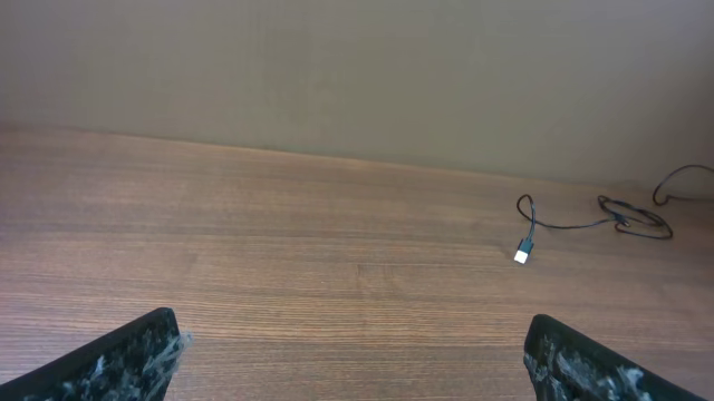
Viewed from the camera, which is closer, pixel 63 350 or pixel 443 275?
pixel 63 350

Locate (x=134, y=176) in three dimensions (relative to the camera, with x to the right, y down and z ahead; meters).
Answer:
(-0.294, -0.033, 0.472)

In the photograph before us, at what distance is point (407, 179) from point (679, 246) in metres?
0.430

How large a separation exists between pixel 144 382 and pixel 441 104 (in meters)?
0.603

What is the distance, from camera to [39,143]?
1.671ft

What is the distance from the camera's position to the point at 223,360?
27.0 centimetres

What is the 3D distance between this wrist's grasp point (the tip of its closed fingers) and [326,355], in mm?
214

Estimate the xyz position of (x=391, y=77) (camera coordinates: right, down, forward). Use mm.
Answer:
(53, -201, 582)

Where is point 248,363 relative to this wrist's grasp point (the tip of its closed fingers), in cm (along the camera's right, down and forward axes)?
(-8.1, 8.8, 17.5)

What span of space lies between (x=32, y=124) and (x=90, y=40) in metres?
0.171

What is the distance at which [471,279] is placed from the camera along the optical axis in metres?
0.403

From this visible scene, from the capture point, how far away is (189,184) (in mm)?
478

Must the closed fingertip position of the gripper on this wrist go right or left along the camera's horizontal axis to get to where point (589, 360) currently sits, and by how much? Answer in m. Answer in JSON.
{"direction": "right", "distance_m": 0.047}

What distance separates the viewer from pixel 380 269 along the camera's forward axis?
0.393 metres

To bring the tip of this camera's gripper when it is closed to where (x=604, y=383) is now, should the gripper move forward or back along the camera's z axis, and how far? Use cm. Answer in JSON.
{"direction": "back", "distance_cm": 2.8}

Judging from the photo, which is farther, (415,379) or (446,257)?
(446,257)

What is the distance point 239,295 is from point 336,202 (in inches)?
8.16

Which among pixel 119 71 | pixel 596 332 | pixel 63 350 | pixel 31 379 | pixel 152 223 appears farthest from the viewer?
pixel 119 71

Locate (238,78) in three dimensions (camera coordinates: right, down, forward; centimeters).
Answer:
(-18.5, -19.1, 55.7)

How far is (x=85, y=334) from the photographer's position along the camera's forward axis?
0.269 meters

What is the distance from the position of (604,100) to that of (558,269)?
14.93 inches

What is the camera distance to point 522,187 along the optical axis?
0.648 meters

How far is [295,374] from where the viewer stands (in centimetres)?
27.0

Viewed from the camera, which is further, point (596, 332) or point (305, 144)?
point (305, 144)

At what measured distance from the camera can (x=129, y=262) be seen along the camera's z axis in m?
0.340

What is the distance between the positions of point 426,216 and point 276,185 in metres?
0.216

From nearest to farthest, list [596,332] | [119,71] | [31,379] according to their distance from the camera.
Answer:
[31,379]
[596,332]
[119,71]
